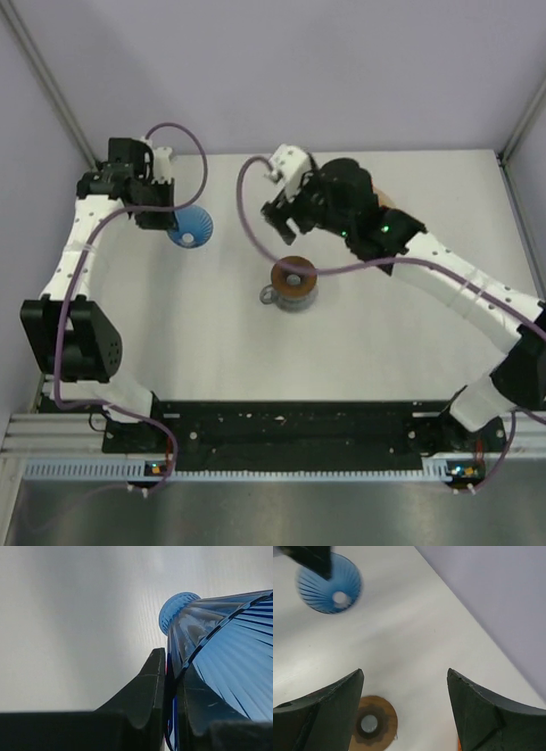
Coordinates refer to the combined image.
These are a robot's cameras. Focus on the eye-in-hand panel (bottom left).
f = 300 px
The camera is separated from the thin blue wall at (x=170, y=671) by 11.4 cm.
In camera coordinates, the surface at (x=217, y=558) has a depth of 30.3 cm.
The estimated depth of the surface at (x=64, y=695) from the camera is 35.8 cm.
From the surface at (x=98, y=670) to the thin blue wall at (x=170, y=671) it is 24.1 cm.
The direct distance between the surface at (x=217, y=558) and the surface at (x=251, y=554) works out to 3.7 cm.
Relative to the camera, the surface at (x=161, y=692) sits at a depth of 9.3 cm.
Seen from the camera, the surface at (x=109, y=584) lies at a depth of 31.0 cm.
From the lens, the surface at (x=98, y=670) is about 34.8 cm away.
